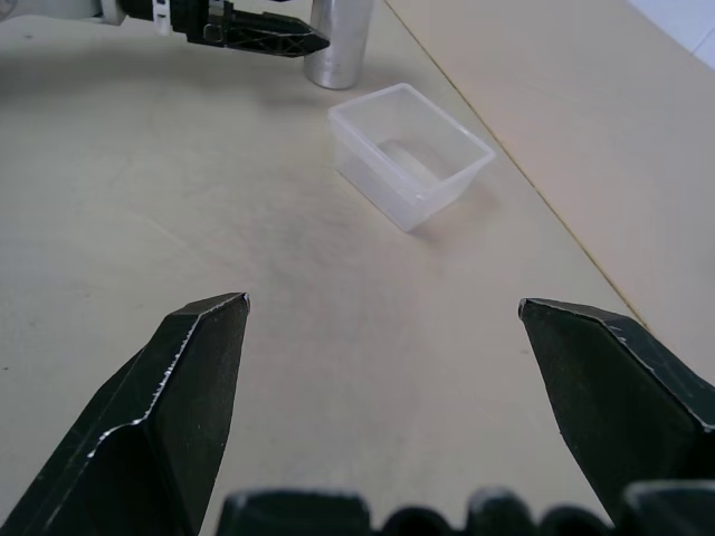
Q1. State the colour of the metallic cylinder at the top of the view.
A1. silver

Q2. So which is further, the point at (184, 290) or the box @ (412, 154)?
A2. box @ (412, 154)

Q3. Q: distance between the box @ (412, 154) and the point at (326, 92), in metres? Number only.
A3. 0.099

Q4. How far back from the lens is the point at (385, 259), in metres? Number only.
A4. 0.280

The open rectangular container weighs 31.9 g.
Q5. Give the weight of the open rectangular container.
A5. 31.9 g

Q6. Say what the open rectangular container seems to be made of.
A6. translucent plastic

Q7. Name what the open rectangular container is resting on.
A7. a pale flat surface

